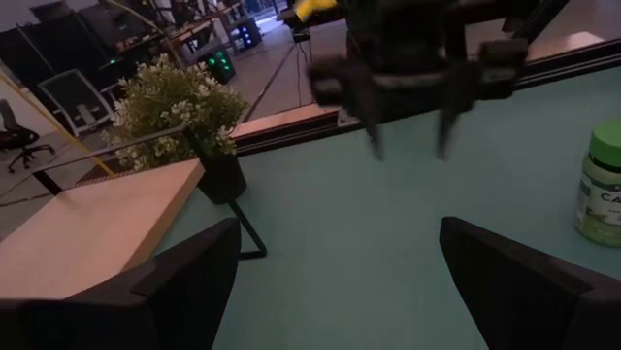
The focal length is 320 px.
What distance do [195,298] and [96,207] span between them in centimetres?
27.3

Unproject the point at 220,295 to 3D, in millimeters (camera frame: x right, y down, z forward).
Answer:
(-26, 34, 90)

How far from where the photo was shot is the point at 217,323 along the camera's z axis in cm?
8.9

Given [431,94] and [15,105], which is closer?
[431,94]

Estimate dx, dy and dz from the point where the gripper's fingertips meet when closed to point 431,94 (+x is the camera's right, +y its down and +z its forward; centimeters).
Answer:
(8.6, -8.6, 14.5)

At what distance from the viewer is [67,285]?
0.669ft

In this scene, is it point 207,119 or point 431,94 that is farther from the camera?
point 207,119

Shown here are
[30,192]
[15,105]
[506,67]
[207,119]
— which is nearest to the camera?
[506,67]

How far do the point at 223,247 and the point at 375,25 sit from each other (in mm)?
245

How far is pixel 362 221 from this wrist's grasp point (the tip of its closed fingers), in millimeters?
261

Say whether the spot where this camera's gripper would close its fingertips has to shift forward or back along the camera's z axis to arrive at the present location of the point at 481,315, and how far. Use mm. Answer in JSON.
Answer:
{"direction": "back", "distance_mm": 24}

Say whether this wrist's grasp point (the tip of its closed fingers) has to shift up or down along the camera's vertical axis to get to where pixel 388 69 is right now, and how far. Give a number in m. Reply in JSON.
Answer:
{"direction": "up", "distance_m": 0.111}

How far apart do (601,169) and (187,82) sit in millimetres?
421

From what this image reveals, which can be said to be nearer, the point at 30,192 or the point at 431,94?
the point at 431,94

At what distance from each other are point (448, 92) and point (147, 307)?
0.254m

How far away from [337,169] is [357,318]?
0.230 m

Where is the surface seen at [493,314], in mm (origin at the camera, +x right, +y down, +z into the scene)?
(47, 35, 80)

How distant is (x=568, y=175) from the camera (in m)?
0.317

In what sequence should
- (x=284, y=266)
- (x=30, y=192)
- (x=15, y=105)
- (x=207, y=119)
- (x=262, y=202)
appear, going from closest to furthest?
(x=284, y=266)
(x=207, y=119)
(x=262, y=202)
(x=30, y=192)
(x=15, y=105)

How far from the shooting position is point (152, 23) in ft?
12.247

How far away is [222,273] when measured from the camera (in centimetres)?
9.1

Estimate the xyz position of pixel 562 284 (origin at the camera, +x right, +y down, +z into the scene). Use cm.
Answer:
(4.9, 2.1, 6.1)

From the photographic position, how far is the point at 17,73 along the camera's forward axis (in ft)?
11.461

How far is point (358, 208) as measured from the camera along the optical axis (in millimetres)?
383

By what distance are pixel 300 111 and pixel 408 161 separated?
0.309m

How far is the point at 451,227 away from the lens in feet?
0.326

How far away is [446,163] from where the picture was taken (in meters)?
0.393
